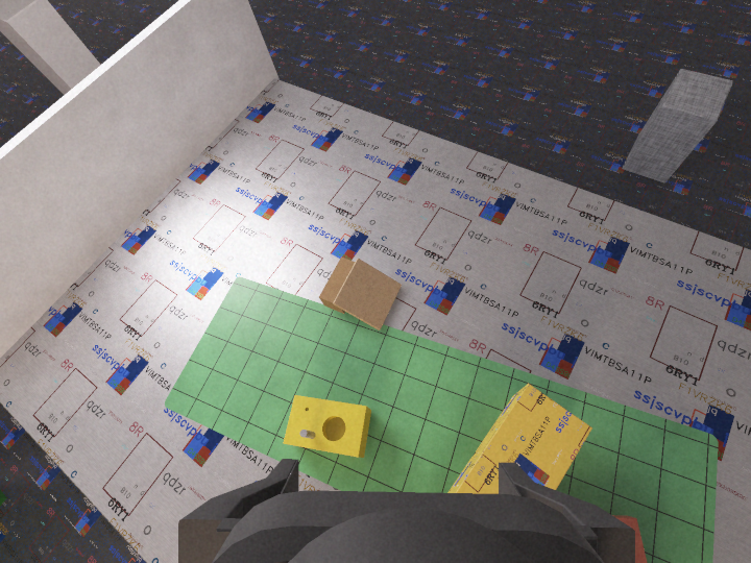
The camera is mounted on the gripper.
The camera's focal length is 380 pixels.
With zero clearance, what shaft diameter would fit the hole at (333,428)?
approx. 3cm
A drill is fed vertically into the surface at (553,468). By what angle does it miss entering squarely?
approx. 0 degrees
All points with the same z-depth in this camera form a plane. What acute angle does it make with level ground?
approx. 26 degrees
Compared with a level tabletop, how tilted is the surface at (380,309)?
approx. 30 degrees
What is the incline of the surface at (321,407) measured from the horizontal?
approx. 0 degrees
